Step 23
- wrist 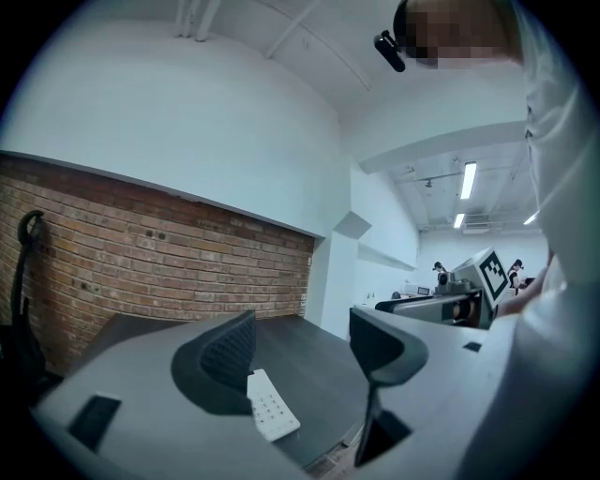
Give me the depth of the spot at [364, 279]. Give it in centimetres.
178.1

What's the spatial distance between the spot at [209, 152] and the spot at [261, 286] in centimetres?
86.8

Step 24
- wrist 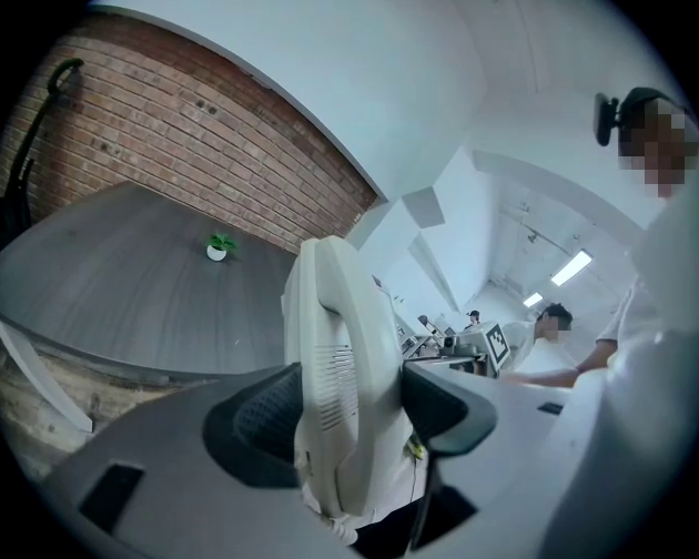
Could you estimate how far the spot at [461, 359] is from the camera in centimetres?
20.8

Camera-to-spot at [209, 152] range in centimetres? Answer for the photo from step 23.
59.9

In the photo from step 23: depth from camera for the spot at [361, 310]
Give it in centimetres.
8.1

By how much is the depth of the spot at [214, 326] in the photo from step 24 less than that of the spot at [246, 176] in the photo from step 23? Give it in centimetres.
43.0

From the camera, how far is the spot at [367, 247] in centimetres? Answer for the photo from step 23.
157.4

